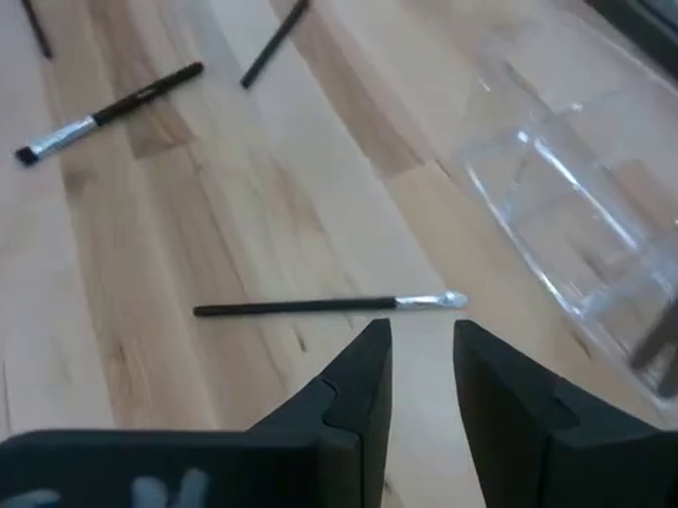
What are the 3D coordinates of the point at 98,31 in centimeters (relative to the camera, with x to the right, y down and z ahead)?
(-18.2, -17.0, 36.4)

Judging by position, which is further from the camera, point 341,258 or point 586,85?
point 586,85

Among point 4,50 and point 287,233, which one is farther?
point 4,50

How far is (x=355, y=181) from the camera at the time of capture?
10.98 inches

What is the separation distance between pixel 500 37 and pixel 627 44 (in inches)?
3.70

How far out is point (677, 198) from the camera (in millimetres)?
256

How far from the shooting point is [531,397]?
65 mm

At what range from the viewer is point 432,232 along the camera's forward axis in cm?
25.8

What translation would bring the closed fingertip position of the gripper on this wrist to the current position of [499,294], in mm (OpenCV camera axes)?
(65, 2, 129)

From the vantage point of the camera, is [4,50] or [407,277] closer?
[407,277]

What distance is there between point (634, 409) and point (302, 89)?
10.82 inches

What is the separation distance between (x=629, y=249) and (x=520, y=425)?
226mm

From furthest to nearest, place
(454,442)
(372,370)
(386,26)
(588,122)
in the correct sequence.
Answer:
(386,26), (588,122), (454,442), (372,370)

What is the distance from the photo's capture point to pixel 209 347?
23.6cm

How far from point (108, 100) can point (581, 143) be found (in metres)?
0.318

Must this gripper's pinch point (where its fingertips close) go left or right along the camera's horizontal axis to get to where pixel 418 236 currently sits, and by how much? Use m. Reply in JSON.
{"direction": "right", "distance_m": 0.026}

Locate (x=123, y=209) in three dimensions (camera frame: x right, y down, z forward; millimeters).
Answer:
(-126, -26, 282)

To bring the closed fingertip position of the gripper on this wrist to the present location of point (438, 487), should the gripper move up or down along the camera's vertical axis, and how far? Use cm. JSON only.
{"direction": "down", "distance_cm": 8.3}

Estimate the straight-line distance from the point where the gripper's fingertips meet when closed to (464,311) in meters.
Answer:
0.135

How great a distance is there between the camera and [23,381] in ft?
0.774

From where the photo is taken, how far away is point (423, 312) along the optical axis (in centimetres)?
23.6

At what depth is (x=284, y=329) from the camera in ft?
0.780

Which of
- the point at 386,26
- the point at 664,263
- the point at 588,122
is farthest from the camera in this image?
the point at 386,26

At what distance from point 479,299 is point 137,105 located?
0.258 metres

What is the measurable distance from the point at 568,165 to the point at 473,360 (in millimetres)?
234

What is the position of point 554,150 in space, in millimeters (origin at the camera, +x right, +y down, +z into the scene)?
(137, -66, 280)

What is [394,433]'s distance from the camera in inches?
8.21
